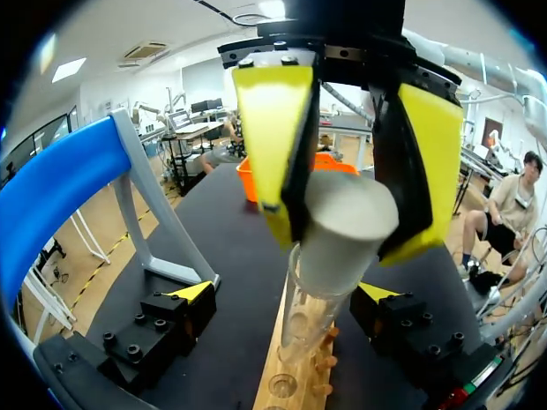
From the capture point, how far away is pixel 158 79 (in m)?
3.747

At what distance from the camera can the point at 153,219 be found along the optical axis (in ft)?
5.655

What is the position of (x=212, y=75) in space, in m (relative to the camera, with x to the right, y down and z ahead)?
(-1.865, -3.905, 4.405)

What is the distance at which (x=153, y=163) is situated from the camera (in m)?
3.381

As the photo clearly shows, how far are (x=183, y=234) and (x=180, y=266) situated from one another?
0.105 meters

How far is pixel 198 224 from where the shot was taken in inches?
15.57

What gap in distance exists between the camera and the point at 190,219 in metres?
0.411

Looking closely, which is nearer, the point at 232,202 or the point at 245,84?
the point at 245,84

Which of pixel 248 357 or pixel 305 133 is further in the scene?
pixel 248 357

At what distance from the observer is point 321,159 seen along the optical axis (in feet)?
1.656

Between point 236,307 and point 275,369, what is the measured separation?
10.7 centimetres

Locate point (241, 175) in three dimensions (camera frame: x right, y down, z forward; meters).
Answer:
(-0.072, -0.068, 0.415)

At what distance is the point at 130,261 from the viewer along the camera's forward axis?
0.297m

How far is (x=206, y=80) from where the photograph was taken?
451.2cm

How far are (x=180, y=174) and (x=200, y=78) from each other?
14.090 ft

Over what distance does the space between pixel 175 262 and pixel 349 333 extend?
1.023ft

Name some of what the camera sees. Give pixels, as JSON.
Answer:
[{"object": "pale stopper", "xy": [343, 229]}, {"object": "tube", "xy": [298, 326]}]
